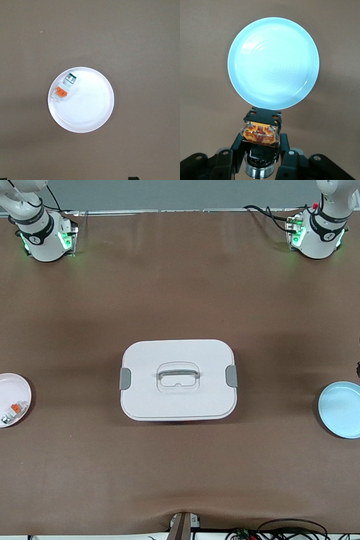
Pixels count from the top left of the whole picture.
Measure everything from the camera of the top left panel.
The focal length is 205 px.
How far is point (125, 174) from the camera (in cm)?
62.0
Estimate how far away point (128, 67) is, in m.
0.576
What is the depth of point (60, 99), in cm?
56.5
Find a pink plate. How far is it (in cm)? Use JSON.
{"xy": [96, 112], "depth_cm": 59.0}
